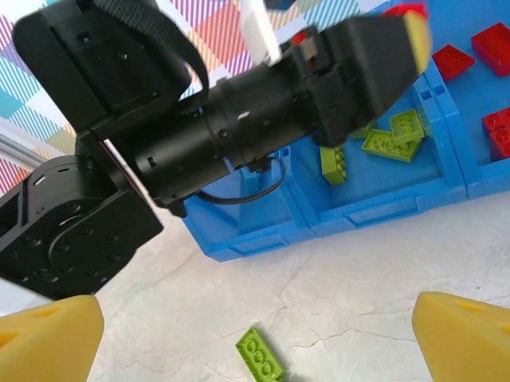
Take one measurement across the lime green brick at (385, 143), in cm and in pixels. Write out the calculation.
Real size: about 6.7 cm
Edges: (366, 139), (417, 151)
Size in pixels = sqrt((417 - 366)^2 + (151 - 139)^2) = 52 px
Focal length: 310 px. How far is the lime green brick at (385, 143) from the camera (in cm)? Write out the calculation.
Distance from the camera = focal length * real size / size in pixels = 310 * 6.7 / 52 = 39.9 cm
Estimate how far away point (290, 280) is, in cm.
39.1
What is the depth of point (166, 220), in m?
0.606
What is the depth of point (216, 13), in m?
0.544
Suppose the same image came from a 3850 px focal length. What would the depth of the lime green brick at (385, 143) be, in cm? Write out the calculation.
Distance from the camera = focal length * real size / size in pixels = 3850 * 6.7 / 52 = 496.1 cm
